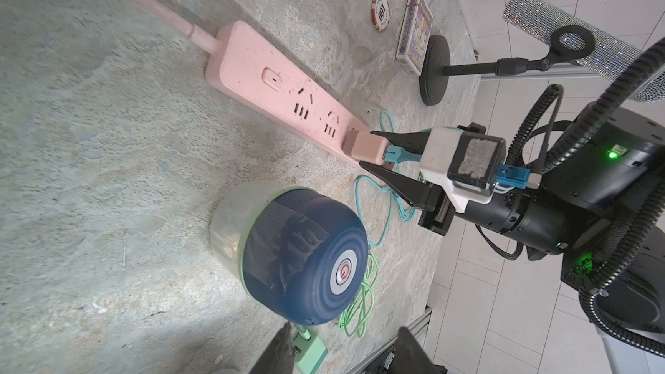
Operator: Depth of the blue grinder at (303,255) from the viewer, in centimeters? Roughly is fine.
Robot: The depth is 15 cm.
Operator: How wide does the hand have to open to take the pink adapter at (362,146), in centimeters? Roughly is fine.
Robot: Around 3 cm, I'd say.
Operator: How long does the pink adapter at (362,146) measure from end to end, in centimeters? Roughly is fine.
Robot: Roughly 5 cm at its longest.
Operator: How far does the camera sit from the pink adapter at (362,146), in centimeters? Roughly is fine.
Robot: Depth: 28 cm.
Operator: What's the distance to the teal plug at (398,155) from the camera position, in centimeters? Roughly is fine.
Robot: Approximately 28 cm.
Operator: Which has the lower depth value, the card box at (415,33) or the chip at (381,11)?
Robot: The chip is in front.
